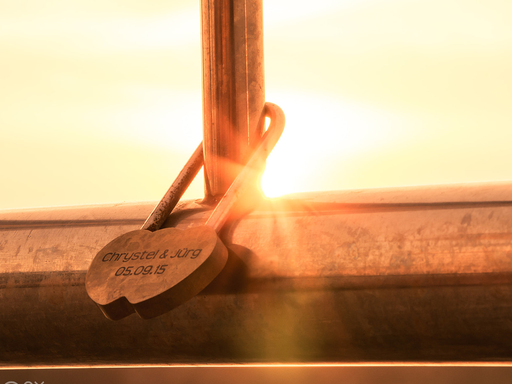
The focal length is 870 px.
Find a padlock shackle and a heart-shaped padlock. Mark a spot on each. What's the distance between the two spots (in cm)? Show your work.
Padlock shackle: pixel (250, 169), depth ≈ 31.8 cm
Heart-shaped padlock: pixel (173, 250), depth ≈ 30.9 cm
Gap across the image ≈ 4.0 cm
Depth gap = 31.8 − 30.9 = 0.9 cm
Distance = √(gap across the image² + depth gap²) = √(4.0² + 0.9²) = 4.1 cm
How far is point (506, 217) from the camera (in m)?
0.26
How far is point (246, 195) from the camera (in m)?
0.31
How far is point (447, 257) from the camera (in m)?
0.26
